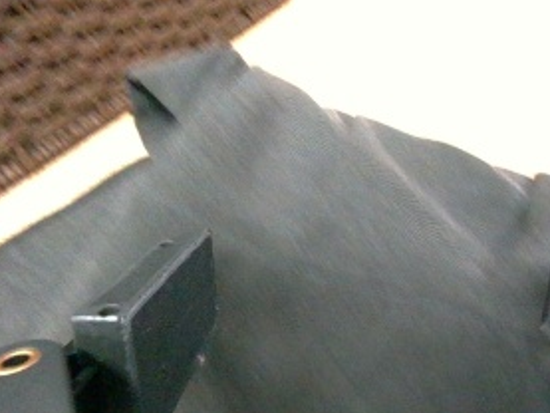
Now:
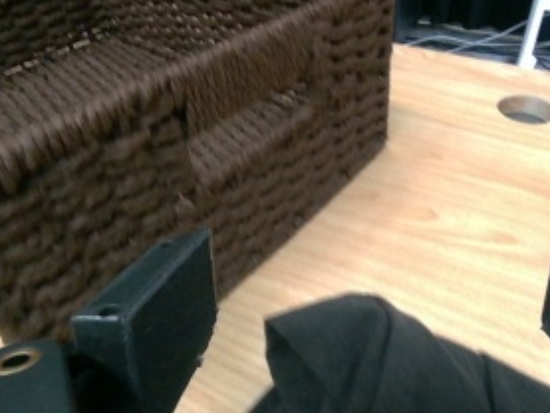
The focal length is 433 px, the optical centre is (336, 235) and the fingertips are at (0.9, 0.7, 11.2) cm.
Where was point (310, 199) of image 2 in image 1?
[204, 32]
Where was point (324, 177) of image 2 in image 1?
[218, 11]
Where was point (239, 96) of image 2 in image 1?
out of view
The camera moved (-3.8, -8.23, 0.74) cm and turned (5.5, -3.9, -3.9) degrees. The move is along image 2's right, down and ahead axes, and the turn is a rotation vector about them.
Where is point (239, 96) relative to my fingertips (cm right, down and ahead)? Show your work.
Match in image 1: out of view, so can't triangulate
Depth ~ 18.0 cm
Right of the camera = (x - centre x) * depth / focal length = (239 - 336) * 18.0 / 433 = -4.0 cm
Down from the camera = (y - centre y) * depth / focal length = (96 - 235) * 18.0 / 433 = -5.8 cm
Offset = (right, down, depth) - fingertips = (-4.0, -5.8, 18.0) - (0.9, 0.7, 11.2) = (-4.9, -6.5, 6.8) cm
Between the fingers? no
